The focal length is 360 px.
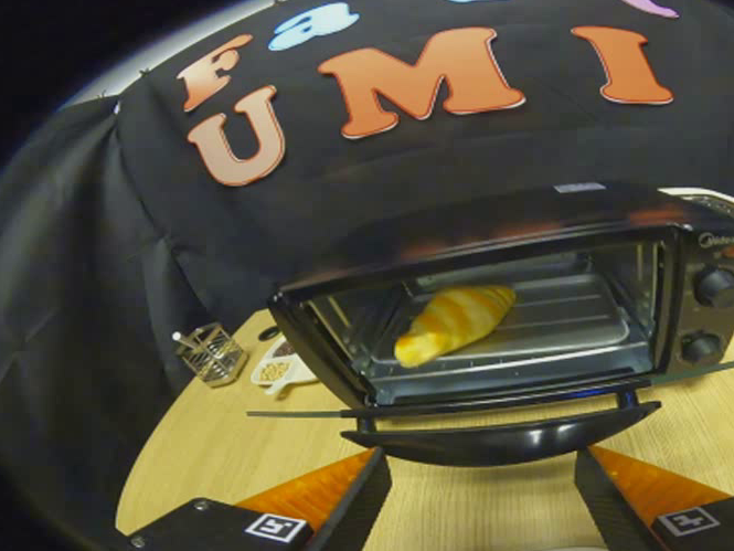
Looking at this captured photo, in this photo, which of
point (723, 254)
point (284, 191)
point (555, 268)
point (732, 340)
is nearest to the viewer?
point (723, 254)

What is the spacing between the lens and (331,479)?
0.375 ft

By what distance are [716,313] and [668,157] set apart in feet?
1.861

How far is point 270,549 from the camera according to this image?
0.062 meters

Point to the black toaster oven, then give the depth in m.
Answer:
(527, 294), 0.360 m

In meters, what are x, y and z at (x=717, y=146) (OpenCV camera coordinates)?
(0.668, -0.368, 0.439)

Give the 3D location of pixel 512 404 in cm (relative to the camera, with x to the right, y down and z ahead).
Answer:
(12.0, 12.5, 26.9)

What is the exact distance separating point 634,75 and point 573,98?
5.82 inches

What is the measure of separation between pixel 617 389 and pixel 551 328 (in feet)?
0.286

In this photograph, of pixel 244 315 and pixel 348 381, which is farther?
pixel 244 315

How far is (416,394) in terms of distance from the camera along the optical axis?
12.50 inches

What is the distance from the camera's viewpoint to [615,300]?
0.283 meters

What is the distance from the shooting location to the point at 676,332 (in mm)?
187

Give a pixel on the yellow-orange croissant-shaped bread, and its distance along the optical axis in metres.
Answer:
(454, 324), 0.307 metres

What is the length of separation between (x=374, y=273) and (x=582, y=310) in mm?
199

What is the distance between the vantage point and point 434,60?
58.1 centimetres

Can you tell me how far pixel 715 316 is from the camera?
169mm

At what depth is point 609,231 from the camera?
197 mm
